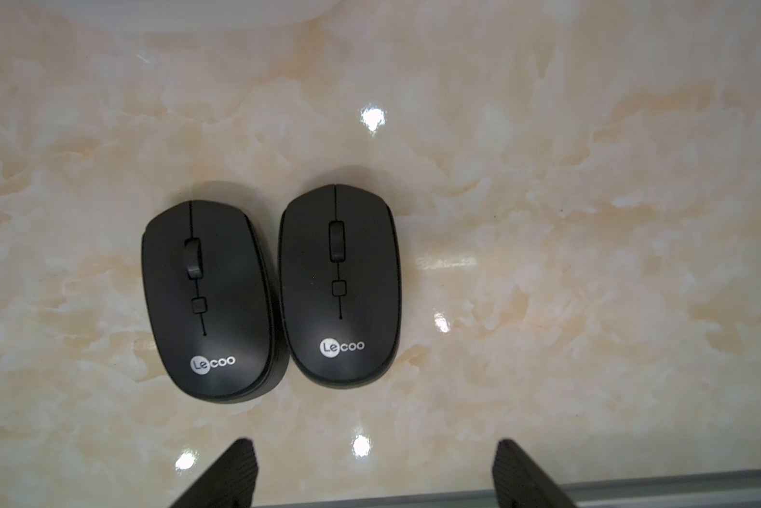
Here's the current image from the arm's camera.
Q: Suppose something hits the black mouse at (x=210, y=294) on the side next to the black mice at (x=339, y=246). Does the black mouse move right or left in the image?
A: left
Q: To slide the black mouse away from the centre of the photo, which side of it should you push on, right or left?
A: right
